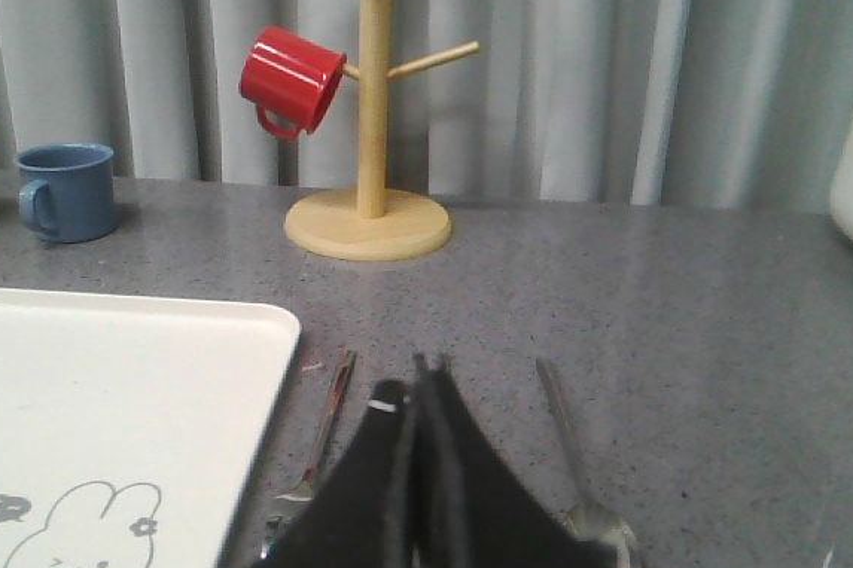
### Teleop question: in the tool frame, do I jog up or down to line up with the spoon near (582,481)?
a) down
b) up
a

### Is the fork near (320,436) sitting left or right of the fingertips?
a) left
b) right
a

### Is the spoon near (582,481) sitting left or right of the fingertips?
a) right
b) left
a

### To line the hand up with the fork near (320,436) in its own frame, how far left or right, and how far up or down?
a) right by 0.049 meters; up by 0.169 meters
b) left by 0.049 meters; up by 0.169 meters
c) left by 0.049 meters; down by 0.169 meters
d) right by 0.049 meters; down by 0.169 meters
c

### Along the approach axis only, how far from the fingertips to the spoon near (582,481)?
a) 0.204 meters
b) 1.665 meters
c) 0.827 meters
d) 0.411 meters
a

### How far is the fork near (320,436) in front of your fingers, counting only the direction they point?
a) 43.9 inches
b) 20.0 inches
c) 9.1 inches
c

